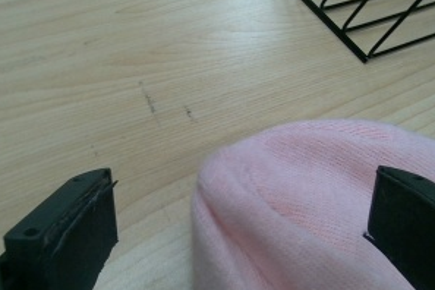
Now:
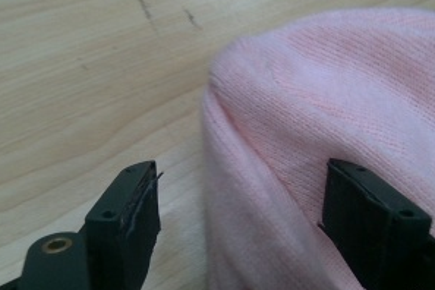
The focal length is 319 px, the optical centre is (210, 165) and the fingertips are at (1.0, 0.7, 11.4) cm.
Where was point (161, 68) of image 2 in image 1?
[161, 155]
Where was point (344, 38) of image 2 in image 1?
[311, 144]
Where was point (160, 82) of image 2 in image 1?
[160, 168]
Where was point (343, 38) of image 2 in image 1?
[310, 144]
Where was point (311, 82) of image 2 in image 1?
[283, 182]
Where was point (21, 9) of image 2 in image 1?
[46, 102]
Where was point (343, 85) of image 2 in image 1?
[310, 184]
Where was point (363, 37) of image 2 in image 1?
[326, 144]
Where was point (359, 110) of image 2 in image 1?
[322, 207]
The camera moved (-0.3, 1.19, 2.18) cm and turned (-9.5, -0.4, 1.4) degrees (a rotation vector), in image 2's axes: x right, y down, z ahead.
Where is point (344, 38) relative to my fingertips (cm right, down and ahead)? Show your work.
In image 1: (311, 144)
Lens distortion: small
With the camera's turn undone = (311, 144) rotated by (9.5, 0.4, -1.4) degrees = (315, 87)
Parallax in y = 87 - 38 = 49 px
Pixels from centre = 87 - 165 = -78 px
Depth = (focal length * move down - pixels from centre * move ahead) / parallax = (319 * 1.19 - (-78) * 2.18) / 49 = (379.61 - (-170.04)) / 49 = 549.65 / 49 = 11.2 cm
Right of the camera = (x - centre x) * depth / focal length = (344 - 210) * 11.2 / 319 = 4.7 cm
Down from the camera = (y - centre y) * depth / focal length = (38 - 165) * 11.2 / 319 = -4.5 cm
Offset = (right, down, depth) - fingertips = (4.7, -4.5, 11.2) - (1.0, 0.7, 11.4) = (3.7, -5.2, -0.2) cm
Between the fingers? no
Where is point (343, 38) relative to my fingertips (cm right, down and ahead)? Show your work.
In image 1: (310, 144)
Lens distortion: small
With the camera's turn undone = (310, 144) rotated by (9.5, 0.4, -1.4) degrees = (314, 87)
Parallax in y = 87 - 38 = 49 px
Pixels from centre = 87 - 165 = -78 px
Depth = (focal length * move down - pixels from centre * move ahead) / parallax = (319 * 1.19 - (-78) * 2.18) / 49 = (379.61 - (-170.04)) / 49 = 549.65 / 49 = 11.2 cm
Right of the camera = (x - centre x) * depth / focal length = (343 - 210) * 11.2 / 319 = 4.7 cm
Down from the camera = (y - centre y) * depth / focal length = (38 - 165) * 11.2 / 319 = -4.5 cm
Offset = (right, down, depth) - fingertips = (4.7, -4.5, 11.2) - (1.0, 0.7, 11.4) = (3.7, -5.2, -0.2) cm
Between the fingers? no
